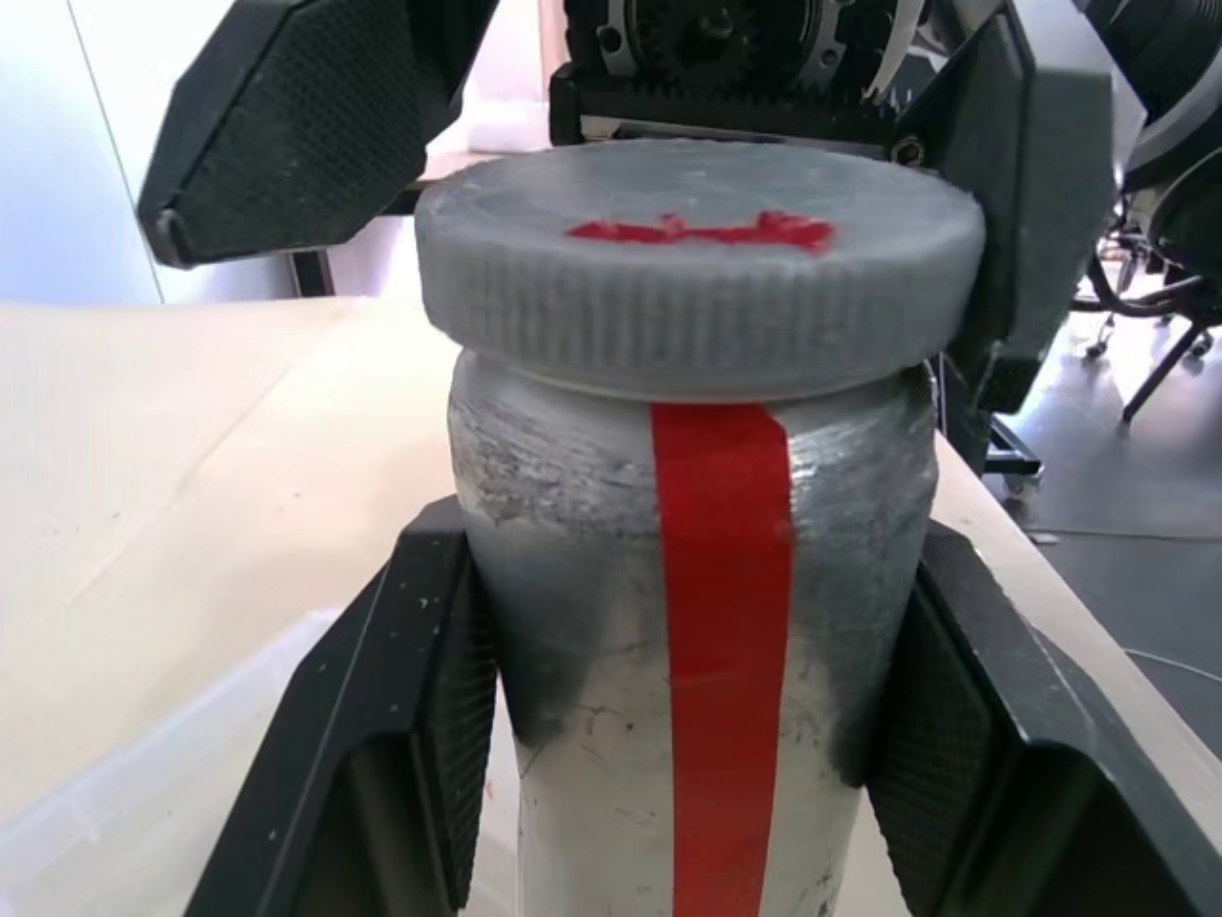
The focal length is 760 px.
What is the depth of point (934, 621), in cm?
6.7
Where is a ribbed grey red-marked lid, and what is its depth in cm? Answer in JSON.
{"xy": [548, 325], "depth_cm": 5.5}
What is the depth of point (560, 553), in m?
0.062
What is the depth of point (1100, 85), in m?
0.064
